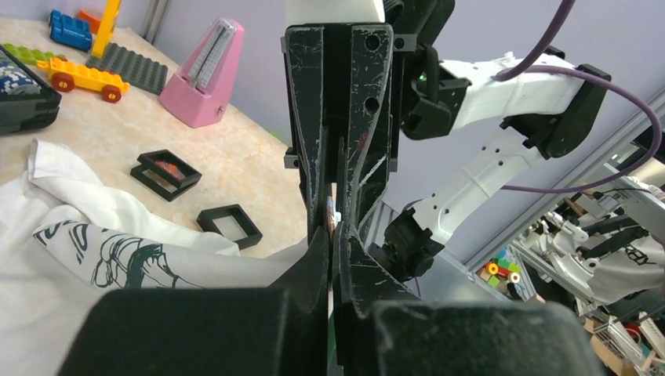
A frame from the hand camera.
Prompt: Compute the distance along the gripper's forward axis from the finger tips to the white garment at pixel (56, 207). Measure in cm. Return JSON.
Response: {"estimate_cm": 12}

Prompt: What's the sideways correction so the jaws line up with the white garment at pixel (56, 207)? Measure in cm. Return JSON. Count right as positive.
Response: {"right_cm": -29}

